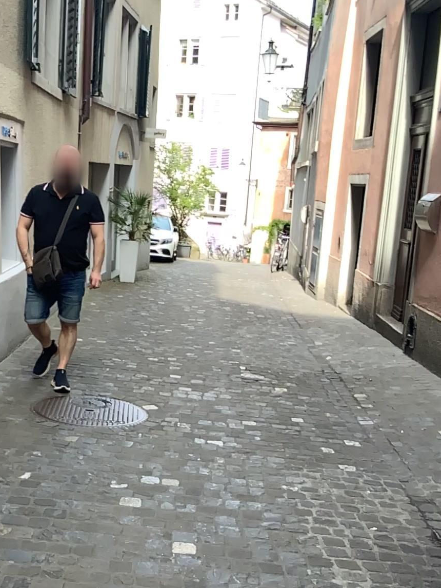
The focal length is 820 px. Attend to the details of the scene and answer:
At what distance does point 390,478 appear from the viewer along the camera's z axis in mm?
4304

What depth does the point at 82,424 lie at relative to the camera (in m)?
4.65

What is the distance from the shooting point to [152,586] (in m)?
2.84

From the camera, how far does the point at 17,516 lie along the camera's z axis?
3286mm

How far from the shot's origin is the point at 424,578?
3.15m

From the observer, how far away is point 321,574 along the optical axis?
122 inches

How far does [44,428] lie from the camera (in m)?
4.50
